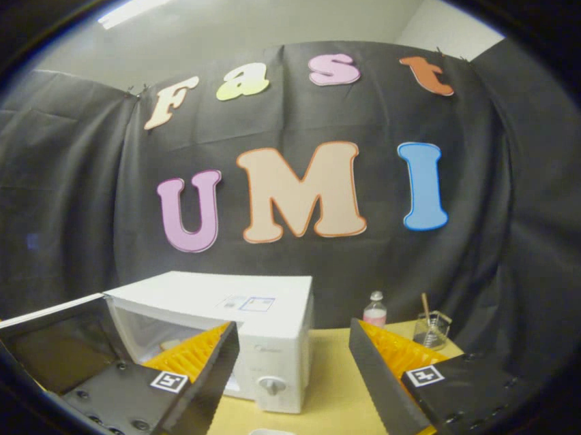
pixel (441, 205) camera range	542 mm
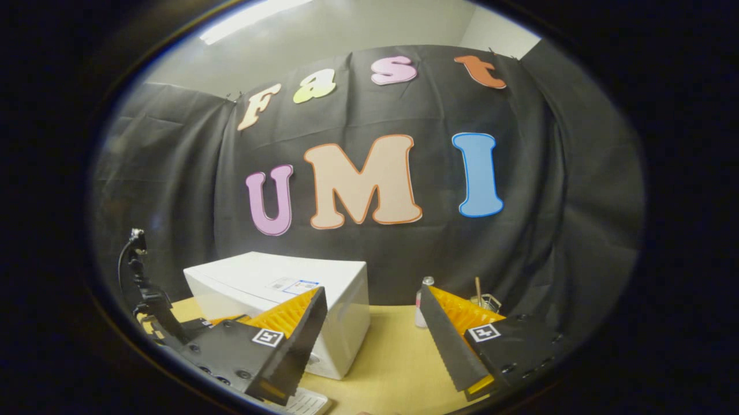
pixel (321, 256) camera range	604 mm
